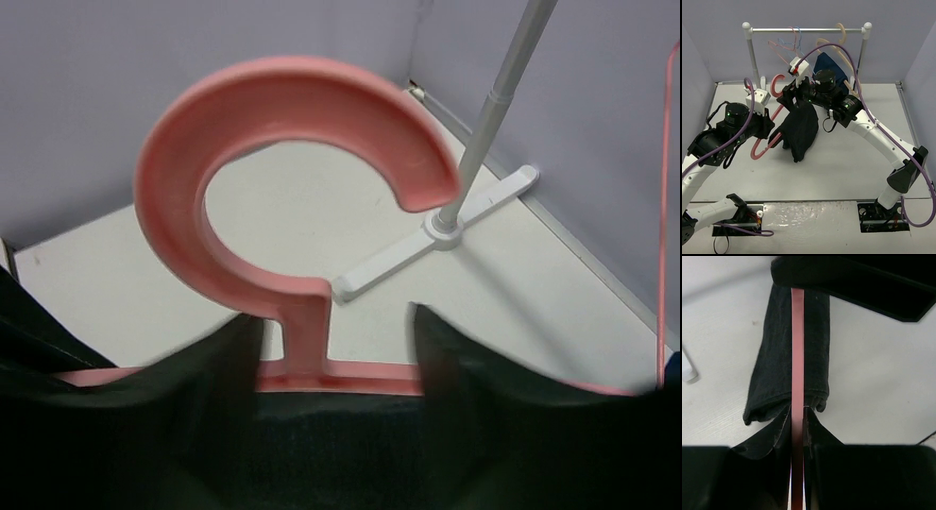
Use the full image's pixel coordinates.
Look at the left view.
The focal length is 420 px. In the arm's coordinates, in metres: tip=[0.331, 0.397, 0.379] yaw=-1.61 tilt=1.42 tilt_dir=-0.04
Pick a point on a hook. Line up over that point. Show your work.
Hook: at (298, 101)
Going straight down, the gripper lands at: (336, 312)
Gap right in the picture ≈ -0.007 m
Gap up in the picture ≈ -0.006 m (measured parallel to the ground, though from here the point appears above the landing spot)
Picture right, in the arm's axes = (cos(yaw), sin(yaw)) = (cos(-1.61), sin(-1.61)) = (-0.039, -0.999)
Picture up, in the arm's axes = (-sin(yaw), cos(yaw)) = (0.999, -0.039)
Move = gap right · picture right + gap up · picture up = -0.007 · (-0.039, -0.999) + (-0.006) · (0.999, -0.039) = (-0.006, 0.007) m
Target = tip + move = (0.331, 0.397) + (-0.006, 0.007) = (0.325, 0.404) m
Length of the move = √((-0.006)² + 0.007²) = 0.009 m
Lined up before moving (within 0.02 m)? 0.009 < 0.02, so yes
